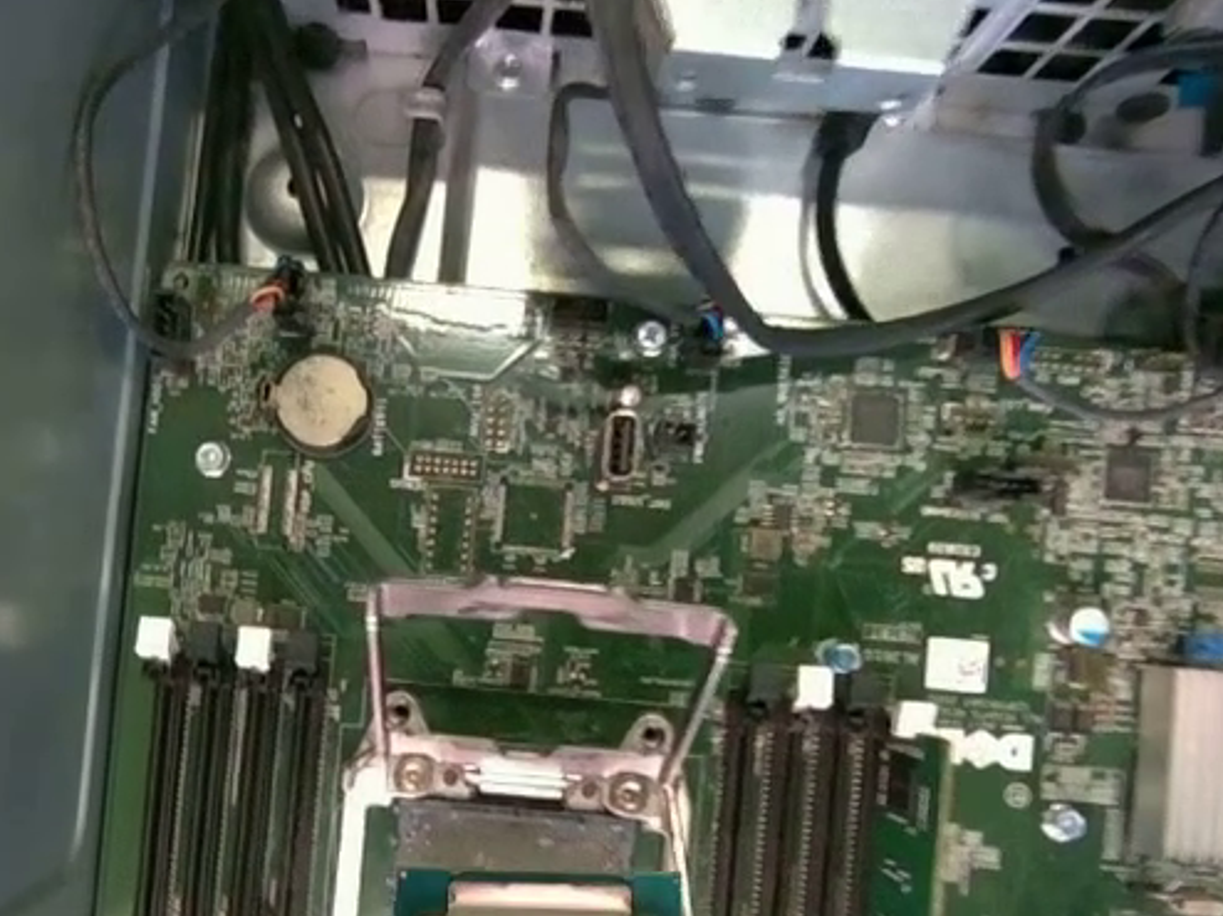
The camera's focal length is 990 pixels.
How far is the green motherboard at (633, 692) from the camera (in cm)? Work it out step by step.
True span ~ 22.9 cm
Opposite edges: (117, 685), (1145, 699)
Span in pixels = sqrt((1145 - 117)**2 + (699 - 685)**2) = 1028 px
Depth = focal length * true span / span in pixels = 990 * 22.9 / 1028 = 22.1 cm
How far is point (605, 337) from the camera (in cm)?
22.1
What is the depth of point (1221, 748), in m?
0.209
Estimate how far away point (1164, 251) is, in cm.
21.7
